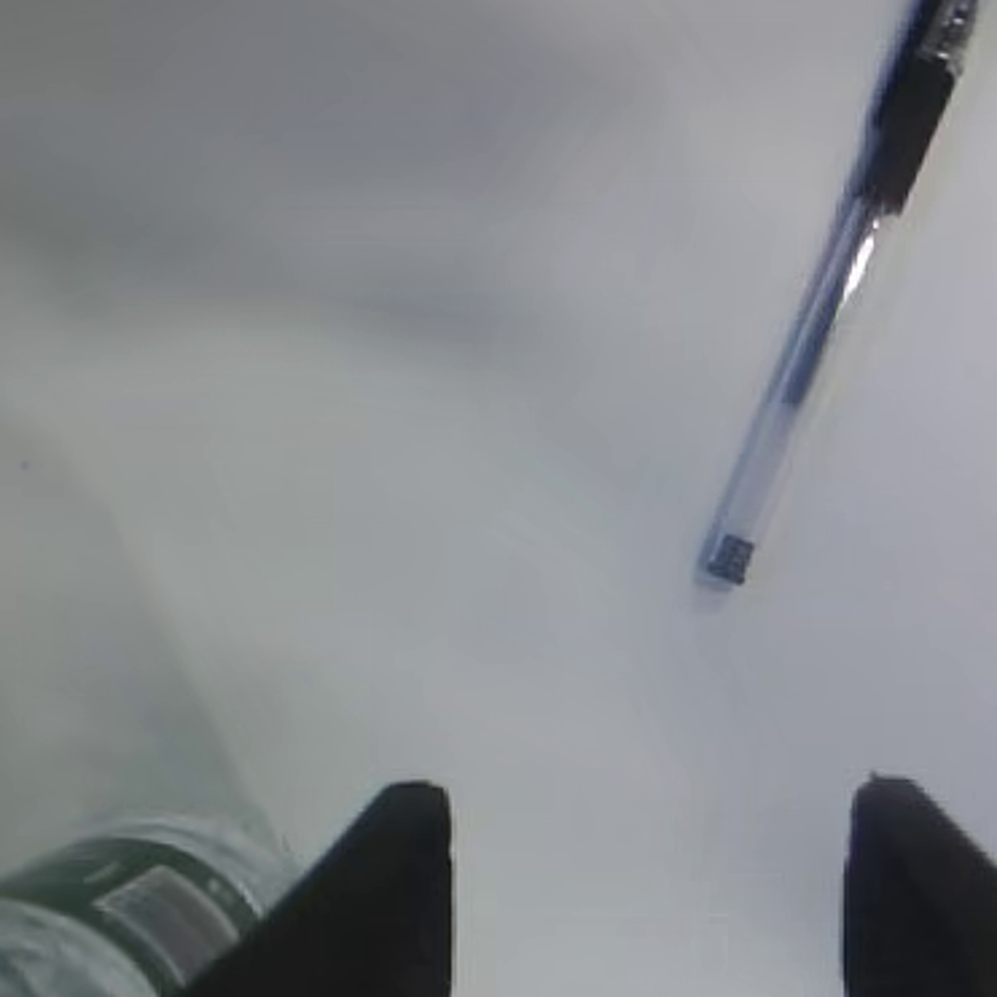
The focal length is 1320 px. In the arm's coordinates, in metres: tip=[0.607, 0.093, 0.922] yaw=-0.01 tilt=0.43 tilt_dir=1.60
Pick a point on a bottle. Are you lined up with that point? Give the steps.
Bottle: pixel (9, 979)
Spot straight below the gripper: (653, 730)
Offset right in the picture ≈ -0.080 m
Offset up in the picture ≈ -0.022 m
Picture right, in the arm's axes = (cos(yaw), sin(yaw)) = (cos(-0.01), sin(-0.01)) = (1.000, -0.010)
Picture up, in the arm's axes = (-sin(yaw), cos(yaw)) = (0.010, 1.000)
Move = offset right · picture right + offset up · picture up = -0.080 · (1.000, -0.010) + (-0.022) · (0.010, 1.000) = (-0.080, -0.021) m
New position = tip + move = (0.607, 0.093) + (-0.080, -0.021) = (0.527, 0.072) m
Length of the move = √((-0.080)² + (-0.021)²) = 0.083 m
Lined up (within 0.02 m)? 0.083 ≥ 0.02, so no
